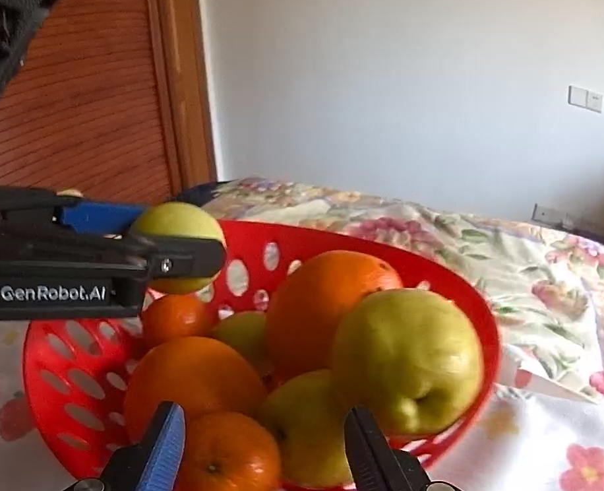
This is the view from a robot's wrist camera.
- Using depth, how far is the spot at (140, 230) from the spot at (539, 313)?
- My estimate is 85.9 centimetres.
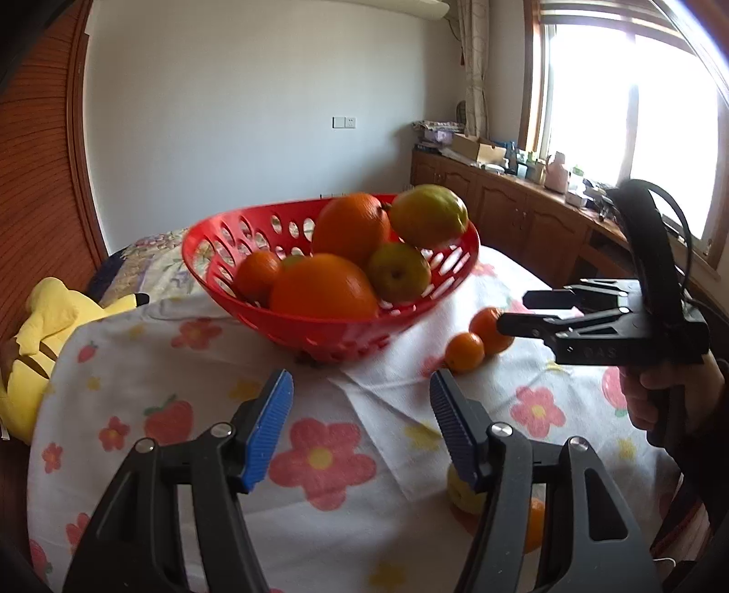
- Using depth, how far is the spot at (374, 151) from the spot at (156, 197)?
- My estimate is 166.4 centimetres.
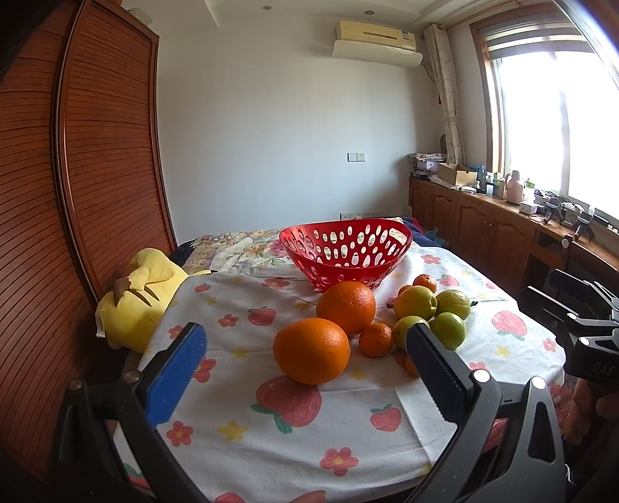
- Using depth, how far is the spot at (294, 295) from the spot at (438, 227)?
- My estimate is 189.4 centimetres.
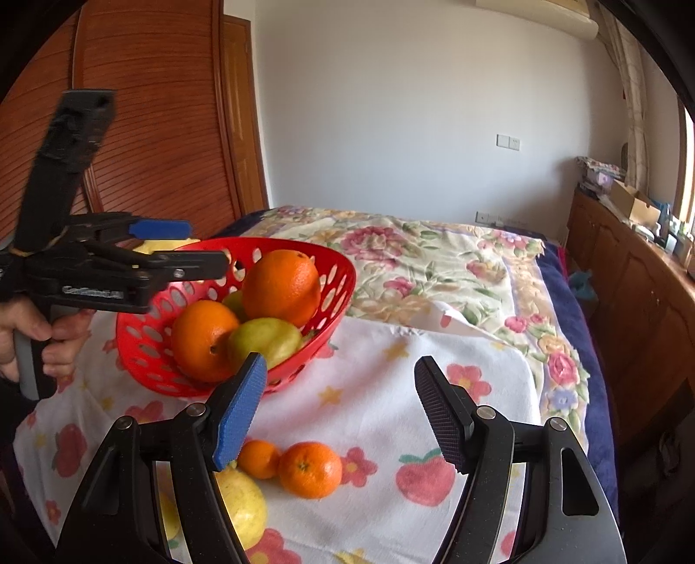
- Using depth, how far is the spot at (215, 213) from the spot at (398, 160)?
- My estimate is 131.6 centimetres.
